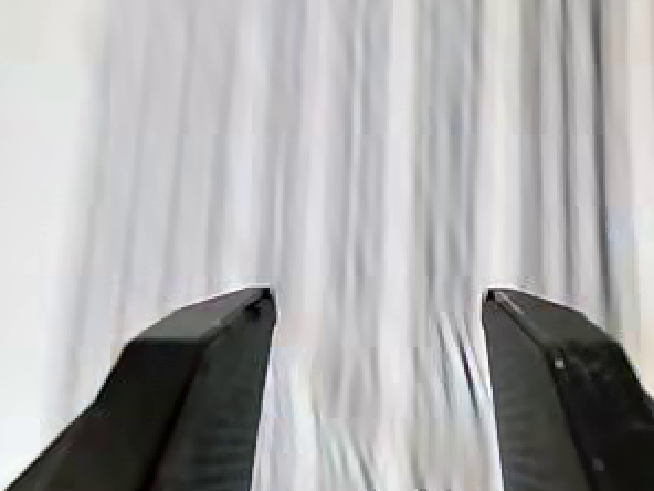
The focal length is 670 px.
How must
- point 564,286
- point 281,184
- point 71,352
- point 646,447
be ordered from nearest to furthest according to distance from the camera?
1. point 646,447
2. point 564,286
3. point 281,184
4. point 71,352

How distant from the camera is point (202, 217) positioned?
0.242 m

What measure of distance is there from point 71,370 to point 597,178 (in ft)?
0.764

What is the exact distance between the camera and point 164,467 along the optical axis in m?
0.062

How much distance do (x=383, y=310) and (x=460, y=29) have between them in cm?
7.4

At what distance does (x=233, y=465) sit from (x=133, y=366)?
0.059ft

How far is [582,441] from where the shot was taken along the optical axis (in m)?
0.059

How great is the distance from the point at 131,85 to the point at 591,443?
0.278 metres

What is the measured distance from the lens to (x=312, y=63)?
21.3 cm

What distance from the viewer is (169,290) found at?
24.7 cm

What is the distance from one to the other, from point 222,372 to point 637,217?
3.41 inches

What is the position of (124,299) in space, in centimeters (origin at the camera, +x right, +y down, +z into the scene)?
(-7.7, 2.1, 26.8)

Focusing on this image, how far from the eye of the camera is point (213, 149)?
0.803 ft

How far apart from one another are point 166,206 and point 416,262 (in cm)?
12.6

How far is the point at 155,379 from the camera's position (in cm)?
7.1

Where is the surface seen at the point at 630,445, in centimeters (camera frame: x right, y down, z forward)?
(2.8, 1.9, 5.9)

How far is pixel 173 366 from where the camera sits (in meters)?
0.072

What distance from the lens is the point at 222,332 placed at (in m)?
0.077

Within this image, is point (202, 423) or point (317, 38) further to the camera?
point (317, 38)

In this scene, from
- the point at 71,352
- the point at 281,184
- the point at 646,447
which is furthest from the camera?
the point at 71,352

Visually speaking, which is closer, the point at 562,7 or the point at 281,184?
the point at 562,7

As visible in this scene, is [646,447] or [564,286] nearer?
[646,447]

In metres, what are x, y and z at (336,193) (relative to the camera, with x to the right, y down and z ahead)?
(0.003, -0.015, 0.192)
